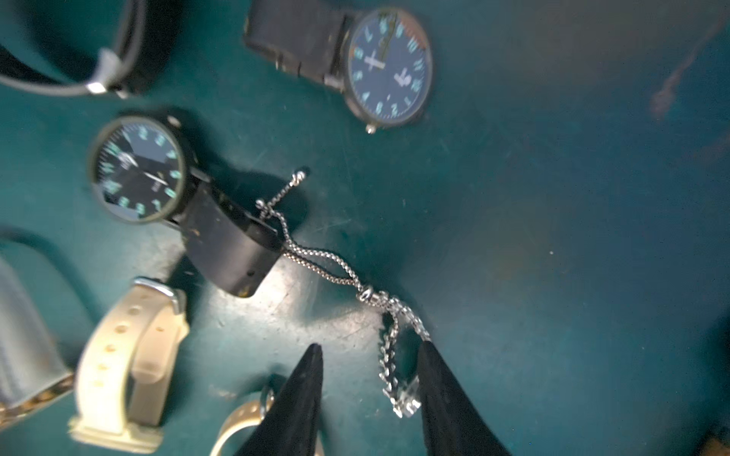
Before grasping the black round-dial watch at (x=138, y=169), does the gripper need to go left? yes
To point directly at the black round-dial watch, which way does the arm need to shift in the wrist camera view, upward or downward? up
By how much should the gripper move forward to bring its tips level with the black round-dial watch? 35 mm
